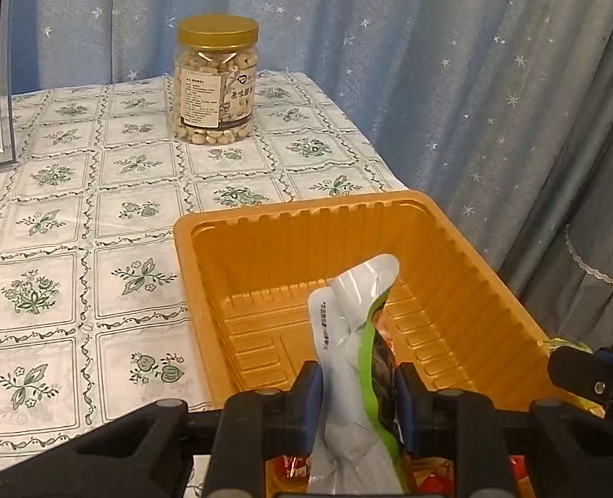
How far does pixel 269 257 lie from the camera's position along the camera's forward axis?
345mm

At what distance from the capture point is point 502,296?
0.294m

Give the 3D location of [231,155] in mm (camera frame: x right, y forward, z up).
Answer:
(-87, 502, 106)

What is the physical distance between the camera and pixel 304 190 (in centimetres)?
46.8

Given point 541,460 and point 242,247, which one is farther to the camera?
point 242,247

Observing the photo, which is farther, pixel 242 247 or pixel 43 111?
pixel 43 111

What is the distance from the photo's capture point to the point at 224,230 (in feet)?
1.054

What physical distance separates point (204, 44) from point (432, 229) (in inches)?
12.41

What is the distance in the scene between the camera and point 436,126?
908mm

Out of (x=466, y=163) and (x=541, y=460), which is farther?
(x=466, y=163)

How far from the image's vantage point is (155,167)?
1.531ft

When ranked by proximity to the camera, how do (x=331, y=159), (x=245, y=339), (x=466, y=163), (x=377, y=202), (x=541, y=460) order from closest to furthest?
(x=541, y=460) < (x=245, y=339) < (x=377, y=202) < (x=331, y=159) < (x=466, y=163)

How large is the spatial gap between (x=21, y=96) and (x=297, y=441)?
72.4cm

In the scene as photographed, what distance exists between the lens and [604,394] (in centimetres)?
13.9

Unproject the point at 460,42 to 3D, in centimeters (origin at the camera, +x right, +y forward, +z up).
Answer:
(29.1, 78.2, 41.0)

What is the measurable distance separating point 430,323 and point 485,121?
941 millimetres

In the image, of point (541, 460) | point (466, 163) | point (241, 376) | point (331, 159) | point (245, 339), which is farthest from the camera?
point (466, 163)

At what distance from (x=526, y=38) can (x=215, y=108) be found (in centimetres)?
88.7

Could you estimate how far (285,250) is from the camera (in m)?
0.348

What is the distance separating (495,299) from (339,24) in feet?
2.268

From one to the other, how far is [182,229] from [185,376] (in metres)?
0.100

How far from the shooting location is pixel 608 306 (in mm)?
1118

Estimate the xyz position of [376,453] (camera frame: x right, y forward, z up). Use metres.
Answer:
(0.019, 0.119, -0.059)
